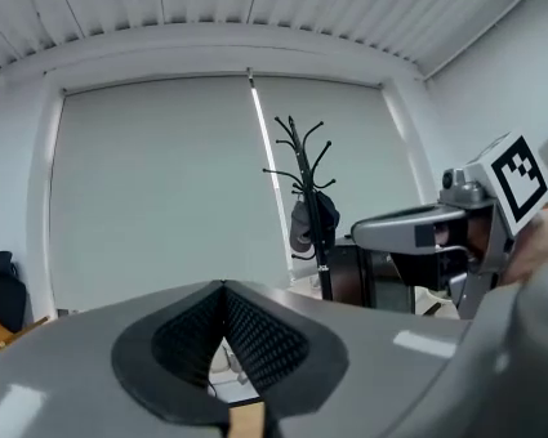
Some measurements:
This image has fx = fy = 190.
Order the point at column 299, row 63 and the point at column 54, row 226 by distance to the camera: which is closest?
Answer:
the point at column 54, row 226
Depth reading at the coat rack at column 306, row 169? Round it.
Answer:
about 1.0 m
Estimate depth: the point at column 272, row 179. Round it.
Answer:
about 1.5 m
Which one is closer to the lens, the point at column 382, row 116 or the point at column 134, row 144, in this image?
Answer:
the point at column 134, row 144
How much larger is the depth of the point at column 306, row 290 than that of the point at column 125, row 188? Round it.
Answer:
about 0.4 m
distance from the point at column 54, row 226 to the coat rack at column 306, row 169? Round it.
Answer:
about 1.8 m
